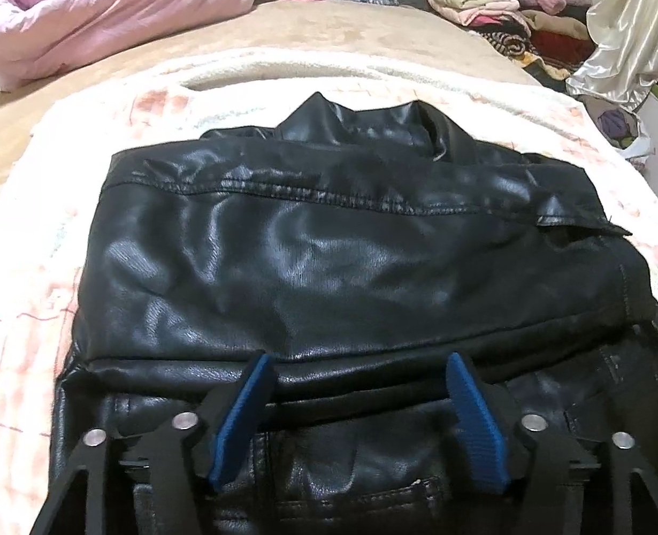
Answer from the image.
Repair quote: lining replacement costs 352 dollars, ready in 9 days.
Between the glossy black leather jacket at x=337, y=267 and the surface at x=489, y=120, which is nearer the lens?

glossy black leather jacket at x=337, y=267

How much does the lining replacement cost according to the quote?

The lining replacement costs 352 dollars.

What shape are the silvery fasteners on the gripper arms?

Round

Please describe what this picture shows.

A folded shiny black jacket lies on a pale, pink-patterned cloth, with two blue-padded gripper jaws reaching over it and piles of fabric in the background.

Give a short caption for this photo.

Gripper over a folded black jacket

Check: the surface at x=503, y=122 nearer than 30 cm to camera?

no

